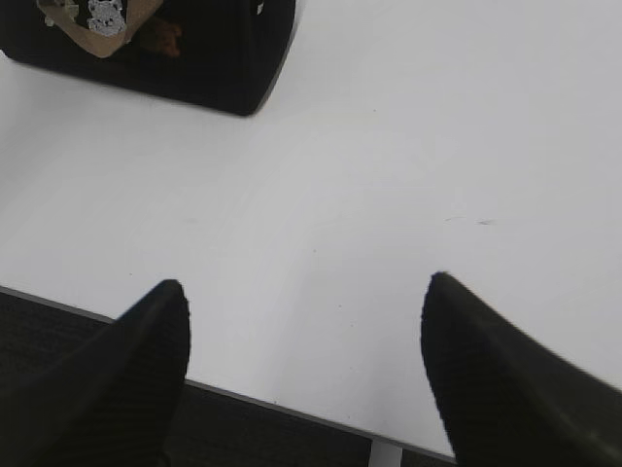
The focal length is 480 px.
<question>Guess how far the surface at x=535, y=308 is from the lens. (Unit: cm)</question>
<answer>The surface at x=535, y=308 sits about 35 cm away.</answer>
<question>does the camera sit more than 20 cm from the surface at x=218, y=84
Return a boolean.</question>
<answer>true</answer>
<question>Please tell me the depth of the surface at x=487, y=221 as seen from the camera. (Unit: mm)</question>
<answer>Maybe 391 mm.</answer>
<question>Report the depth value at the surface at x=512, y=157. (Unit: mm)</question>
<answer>Approximately 429 mm.</answer>
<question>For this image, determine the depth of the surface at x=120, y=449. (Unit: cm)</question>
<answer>The depth is 8 cm.</answer>
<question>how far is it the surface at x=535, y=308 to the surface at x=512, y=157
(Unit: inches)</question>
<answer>Close to 6 in.</answer>
